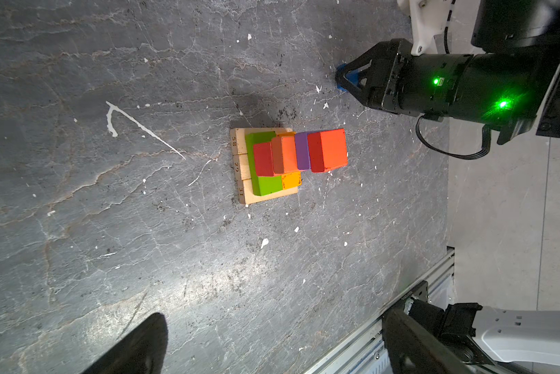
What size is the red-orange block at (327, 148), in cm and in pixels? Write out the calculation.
Actual size ≈ 2.9 cm
Endpoints: (325, 131), (330, 169)
Size in the image = √((330 - 325)² + (169 - 131)²) = 38 px
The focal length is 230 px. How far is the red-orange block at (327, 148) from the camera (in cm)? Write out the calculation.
Depth = focal length × actual size / size in the image = 230 × 2.9 / 38 = 17.6 cm
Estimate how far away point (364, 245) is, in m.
0.407
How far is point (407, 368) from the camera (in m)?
0.082
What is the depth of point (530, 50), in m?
0.183
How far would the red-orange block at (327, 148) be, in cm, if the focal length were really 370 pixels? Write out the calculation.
Depth = focal length × actual size / size in the image = 370 × 2.9 / 38 = 28.2 cm
